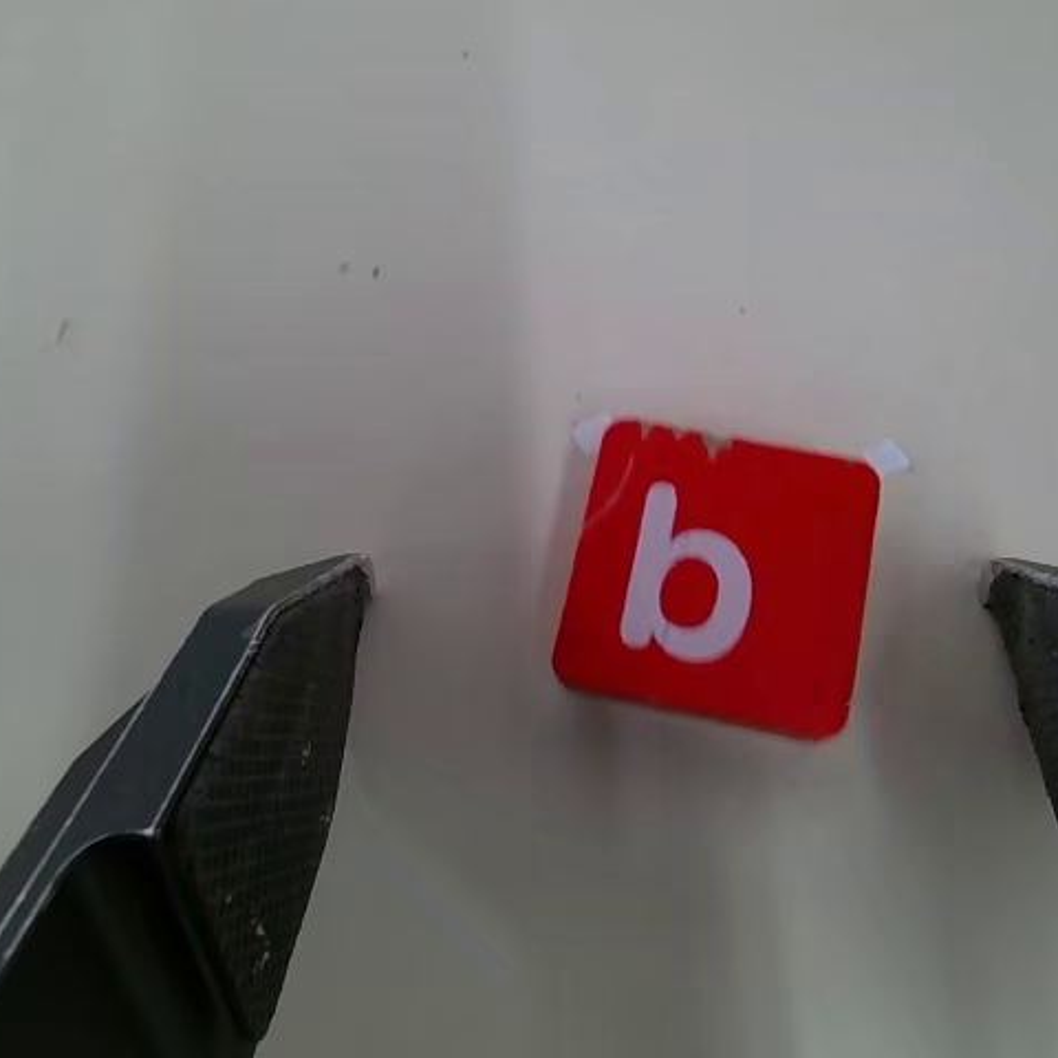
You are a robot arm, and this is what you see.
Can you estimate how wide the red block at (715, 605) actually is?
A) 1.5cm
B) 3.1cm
B) 3.1cm
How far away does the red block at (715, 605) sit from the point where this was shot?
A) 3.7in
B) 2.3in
A) 3.7in
